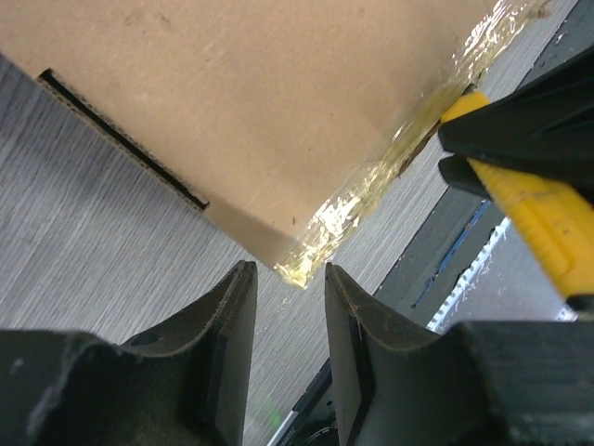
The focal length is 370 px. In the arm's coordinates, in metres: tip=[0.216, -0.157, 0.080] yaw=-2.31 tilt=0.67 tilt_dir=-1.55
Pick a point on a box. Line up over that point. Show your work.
Box: pixel (281, 111)
Where the gripper would land: (278, 259)
Gap right in the picture ≈ 0.001 m
Gap up in the picture ≈ 0.062 m
Picture right, in the arm's axes = (cos(yaw), sin(yaw)) = (cos(-2.31), sin(-2.31)) = (-0.674, -0.739)
Picture up, in the arm's axes = (-sin(yaw), cos(yaw)) = (0.739, -0.674)
Move = gap right × picture right + gap up × picture up = 0.001 × (-0.674, -0.739) + 0.062 × (0.739, -0.674) = (0.045, -0.043) m
Target = tip + move = (0.216, -0.157) + (0.045, -0.043) = (0.261, -0.200) m
Length of the move = √(0.045² + (-0.043)²) = 0.062 m
Lined up before moving (within 0.02 m)? 0.062 ≥ 0.02, so no
